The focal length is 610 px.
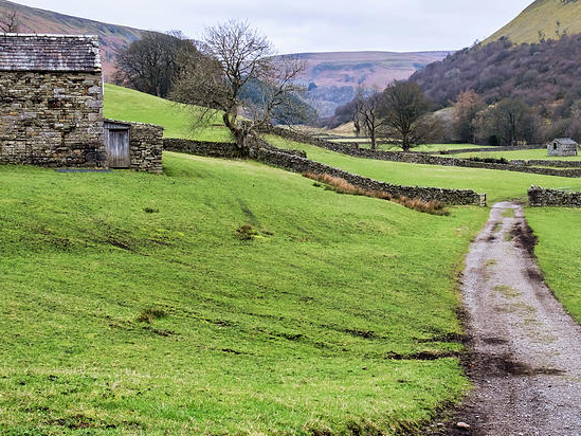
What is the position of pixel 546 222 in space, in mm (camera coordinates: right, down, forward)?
(17025, 326, 39510)

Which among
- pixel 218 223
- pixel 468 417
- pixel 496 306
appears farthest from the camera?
pixel 218 223

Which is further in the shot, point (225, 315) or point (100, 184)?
point (100, 184)

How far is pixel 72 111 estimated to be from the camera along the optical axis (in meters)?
31.7

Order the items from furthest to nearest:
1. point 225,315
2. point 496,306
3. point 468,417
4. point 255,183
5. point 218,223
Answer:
point 255,183 > point 218,223 > point 496,306 > point 225,315 > point 468,417

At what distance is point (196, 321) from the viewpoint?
15308 millimetres

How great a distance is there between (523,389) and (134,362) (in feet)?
25.9

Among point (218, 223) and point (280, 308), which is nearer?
point (280, 308)

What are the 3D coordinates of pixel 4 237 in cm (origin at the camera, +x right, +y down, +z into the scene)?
(-844, 57, 1908)

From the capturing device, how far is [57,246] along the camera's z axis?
63.9ft

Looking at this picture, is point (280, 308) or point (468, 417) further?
point (280, 308)

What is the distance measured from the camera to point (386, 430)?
9931 millimetres

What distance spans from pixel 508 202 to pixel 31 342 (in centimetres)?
4512

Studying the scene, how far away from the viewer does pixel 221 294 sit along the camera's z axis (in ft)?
58.3

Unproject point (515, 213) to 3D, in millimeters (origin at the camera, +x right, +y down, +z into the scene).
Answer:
(16699, -345, 44203)

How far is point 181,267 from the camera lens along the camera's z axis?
19.8 m

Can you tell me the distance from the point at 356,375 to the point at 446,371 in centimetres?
222

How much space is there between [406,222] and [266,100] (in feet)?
78.3

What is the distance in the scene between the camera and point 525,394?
12.4 m

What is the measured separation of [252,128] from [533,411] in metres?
41.2

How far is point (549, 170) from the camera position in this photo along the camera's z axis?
251ft

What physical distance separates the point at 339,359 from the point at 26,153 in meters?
23.1

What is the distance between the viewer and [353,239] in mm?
27746
